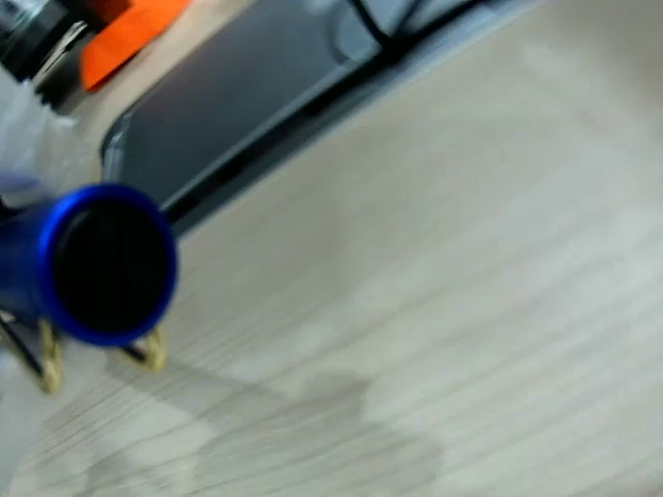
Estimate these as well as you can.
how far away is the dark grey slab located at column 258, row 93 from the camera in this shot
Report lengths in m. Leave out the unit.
0.195
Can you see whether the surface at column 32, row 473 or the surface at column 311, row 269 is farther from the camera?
surface at column 32, row 473
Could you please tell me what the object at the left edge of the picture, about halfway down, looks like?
A blue cylinder with a black end
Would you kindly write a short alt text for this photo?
Blurry close view of a pale wood-grain surface with a few objects along its left and upper edges.
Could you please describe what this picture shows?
It is a blurry view of a light wood-grain surface with a blue, black-ended cylinder at the left, a dark flat slab with a black cable near the top, and something orange in the upper left corner.
